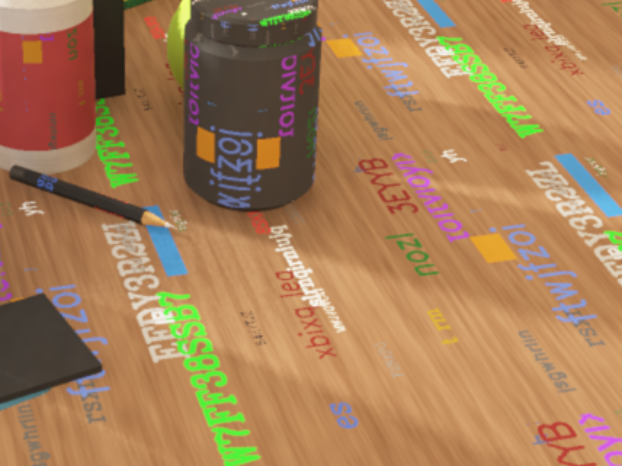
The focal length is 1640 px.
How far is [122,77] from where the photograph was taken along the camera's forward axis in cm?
97.0

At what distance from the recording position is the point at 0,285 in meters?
0.797

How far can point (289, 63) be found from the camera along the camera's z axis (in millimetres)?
823

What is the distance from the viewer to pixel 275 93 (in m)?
0.828

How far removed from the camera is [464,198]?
0.892m

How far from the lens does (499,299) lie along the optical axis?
81.2 cm

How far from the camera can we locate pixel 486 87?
1.003 meters

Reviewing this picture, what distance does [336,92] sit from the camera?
0.991 m

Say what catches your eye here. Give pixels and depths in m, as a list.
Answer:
- bottle (37, 42): 0.851 m
- pencil (86, 196): 0.863 m
